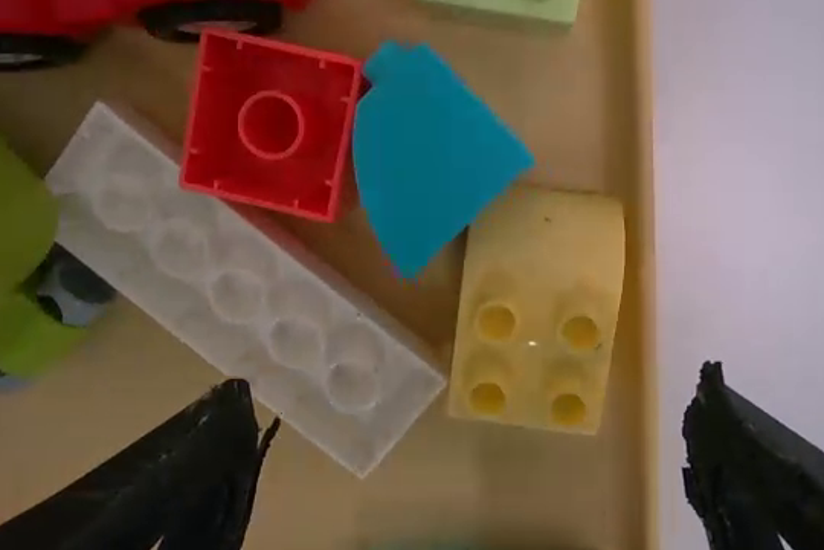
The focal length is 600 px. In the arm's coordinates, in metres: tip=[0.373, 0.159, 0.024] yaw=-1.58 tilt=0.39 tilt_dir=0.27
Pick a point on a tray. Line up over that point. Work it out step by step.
Tray: pixel (640, 162)
Going straight down, the gripper lands at: (482, 354)
Gap right in the picture ≈ 0.034 m
Gap up in the picture ≈ 0.039 m
Picture right, in the arm's axes = (cos(yaw), sin(yaw)) = (cos(-1.58), sin(-1.58)) = (-0.009, -1.000)
Picture up, in the arm's axes = (-sin(yaw), cos(yaw)) = (1.000, -0.009)
Move = gap right × picture right + gap up × picture up = 0.034 × (-0.009, -1.000) + 0.039 × (1.000, -0.009) = (0.039, -0.034) m
Goal = tip + move = (0.373, 0.159) + (0.039, -0.034) = (0.412, 0.125) m
Length of the move = √(0.039² + (-0.034)²) = 0.052 m
Lined up already (within 0.02 m)? 0.052 ≥ 0.02, so no
